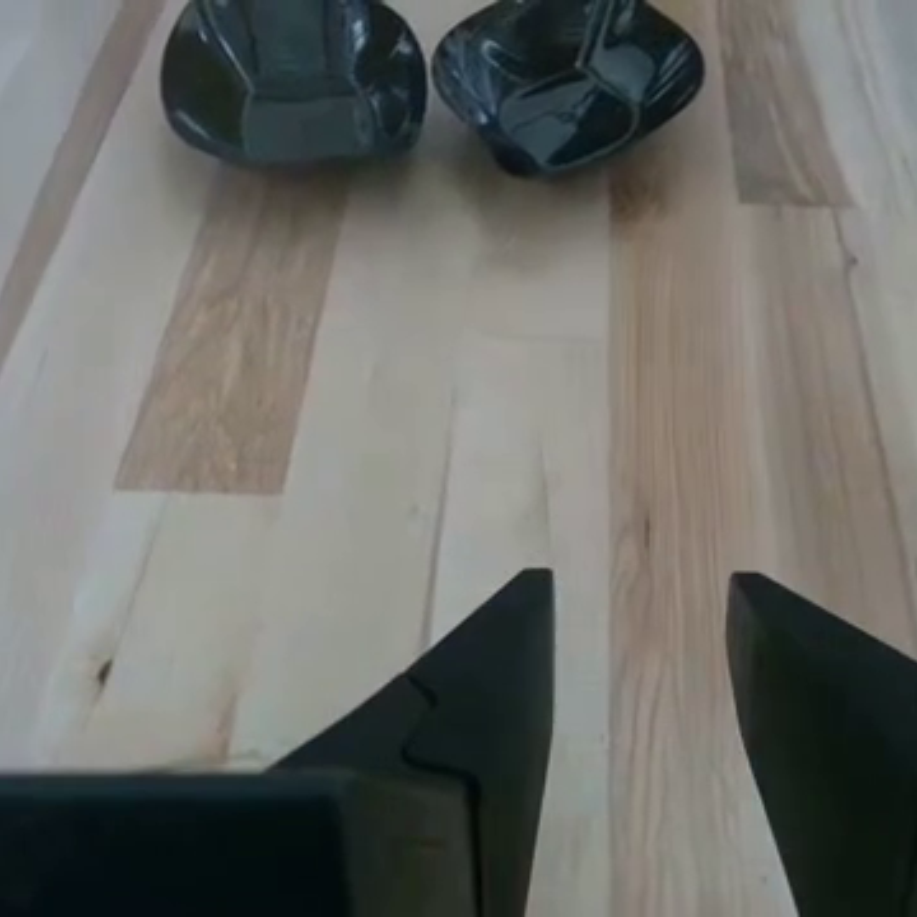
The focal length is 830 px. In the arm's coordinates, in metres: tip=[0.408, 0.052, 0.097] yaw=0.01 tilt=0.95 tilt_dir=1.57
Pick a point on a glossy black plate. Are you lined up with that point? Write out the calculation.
Glossy black plate: pixel (566, 75)
Where the gripper would land if it went straight down: (601, 780)
Gap right in the image: about -0.010 m
Gap up in the image: about 0.212 m
Image right, in the arm's axes = (cos(yaw), sin(yaw)) = (cos(0.01), sin(0.01)) = (1.000, 0.010)
Image up, in the arm's axes = (-sin(yaw), cos(yaw)) = (-0.010, 1.000)
Move = gap right * image right + gap up * image up = -0.010 * (1.000, 0.010) + 0.212 * (-0.010, 1.000) = (-0.012, 0.212) m
Target = tip + move = (0.408, 0.052) + (-0.012, 0.212) = (0.396, 0.264) m
Length of the move = sqrt((-0.012)^2 + 0.212^2) = 0.212 m
Lined up (within 0.02 m)? 0.212 >= 0.02, so no
